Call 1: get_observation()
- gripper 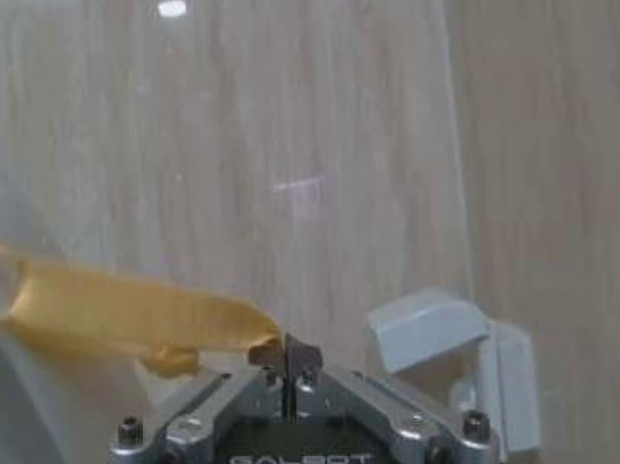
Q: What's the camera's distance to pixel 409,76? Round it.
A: About 0.62 m from the camera.
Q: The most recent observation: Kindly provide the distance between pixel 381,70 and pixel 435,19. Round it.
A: 0.08 m or so.
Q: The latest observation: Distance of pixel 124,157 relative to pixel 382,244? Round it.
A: Estimated: 0.32 m.
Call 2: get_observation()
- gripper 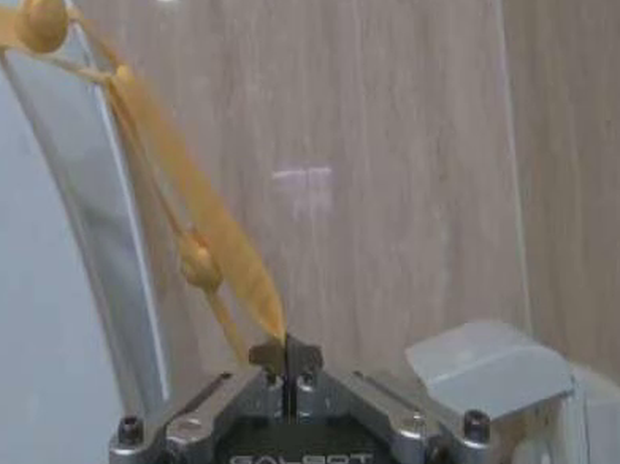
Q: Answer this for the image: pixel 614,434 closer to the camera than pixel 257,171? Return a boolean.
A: True
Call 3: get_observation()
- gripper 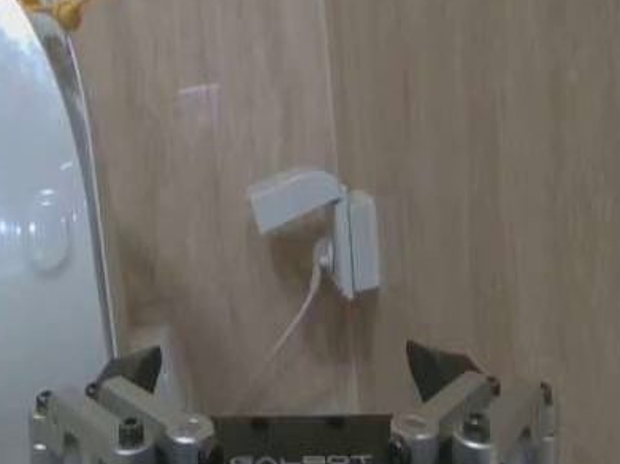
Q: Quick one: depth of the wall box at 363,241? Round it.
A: The depth is 0.66 m.
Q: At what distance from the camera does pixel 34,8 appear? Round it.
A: Depth: 0.41 m.
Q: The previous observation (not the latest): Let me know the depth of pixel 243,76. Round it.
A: About 0.56 m.
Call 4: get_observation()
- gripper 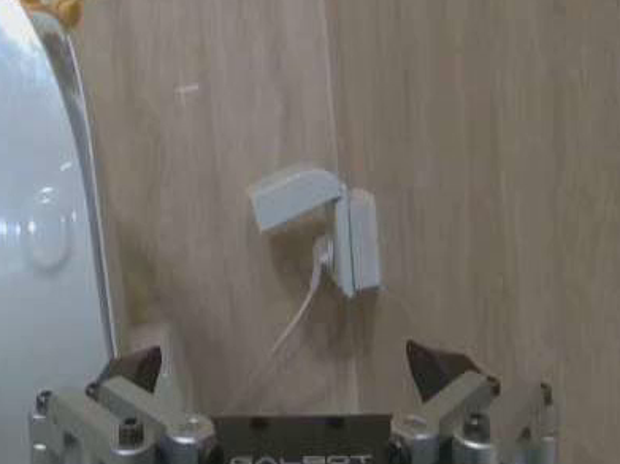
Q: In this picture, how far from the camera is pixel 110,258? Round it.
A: It's 0.40 m away.
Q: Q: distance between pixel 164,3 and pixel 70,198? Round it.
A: They're about 0.43 m apart.
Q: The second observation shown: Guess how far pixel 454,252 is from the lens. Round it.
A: Its depth is about 0.58 m.
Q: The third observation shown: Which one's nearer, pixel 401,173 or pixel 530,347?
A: The closer one is pixel 530,347.
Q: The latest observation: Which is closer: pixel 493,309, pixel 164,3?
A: Pixel 493,309.
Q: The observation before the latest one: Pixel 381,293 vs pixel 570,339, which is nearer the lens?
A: The closer one is pixel 570,339.
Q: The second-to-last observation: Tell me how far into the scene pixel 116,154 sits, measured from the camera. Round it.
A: Maybe 0.75 m.
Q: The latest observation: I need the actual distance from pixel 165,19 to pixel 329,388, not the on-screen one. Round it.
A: I'd say 0.49 m.
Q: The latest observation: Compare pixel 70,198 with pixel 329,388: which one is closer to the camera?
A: The closer one is pixel 70,198.
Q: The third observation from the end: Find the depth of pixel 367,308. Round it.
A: About 0.58 m.
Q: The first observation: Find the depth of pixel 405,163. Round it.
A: 0.62 m.
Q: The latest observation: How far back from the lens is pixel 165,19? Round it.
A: I'd estimate 0.75 m.
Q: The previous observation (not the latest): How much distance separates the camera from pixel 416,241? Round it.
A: Maybe 0.55 m.
